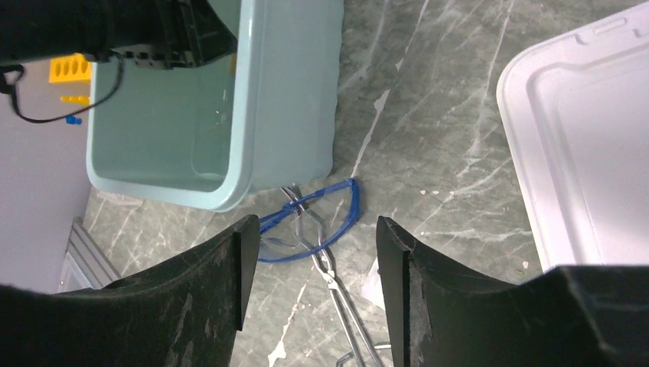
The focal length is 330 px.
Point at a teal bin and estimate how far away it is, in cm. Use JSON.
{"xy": [213, 133], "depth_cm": 40.7}
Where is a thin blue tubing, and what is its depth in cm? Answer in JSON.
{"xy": [269, 222], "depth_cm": 37.2}
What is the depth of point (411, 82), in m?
0.293
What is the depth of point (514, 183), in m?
0.249
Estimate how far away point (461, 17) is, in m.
0.272
